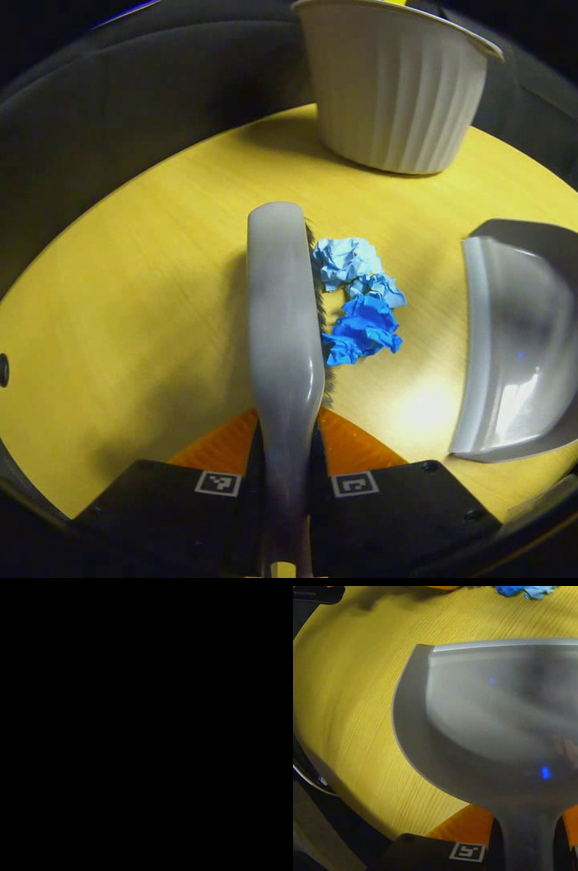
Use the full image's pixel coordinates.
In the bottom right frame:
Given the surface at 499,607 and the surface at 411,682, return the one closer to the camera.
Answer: The surface at 411,682
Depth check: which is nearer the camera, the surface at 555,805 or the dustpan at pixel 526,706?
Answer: The surface at 555,805
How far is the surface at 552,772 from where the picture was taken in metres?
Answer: Around 0.133 m
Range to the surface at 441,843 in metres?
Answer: Around 0.082 m
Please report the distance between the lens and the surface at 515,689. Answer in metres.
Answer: Around 0.155 m
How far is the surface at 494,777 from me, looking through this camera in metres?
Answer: Around 0.150 m
